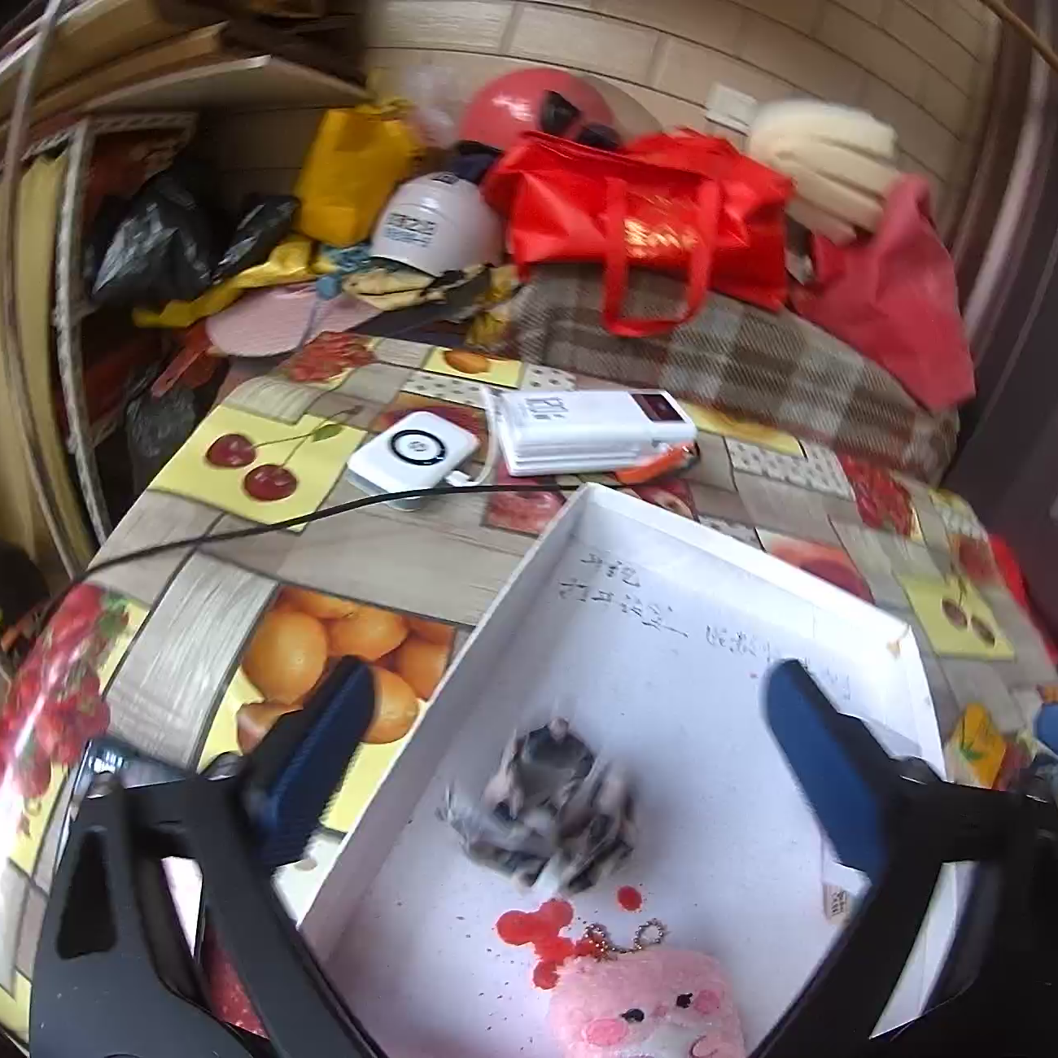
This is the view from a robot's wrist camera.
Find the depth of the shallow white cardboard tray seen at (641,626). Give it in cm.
27.2 cm
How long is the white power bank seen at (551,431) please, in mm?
152 mm
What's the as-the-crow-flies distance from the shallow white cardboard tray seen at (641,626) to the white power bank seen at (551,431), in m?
0.153 m
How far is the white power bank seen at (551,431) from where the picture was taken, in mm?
348 mm
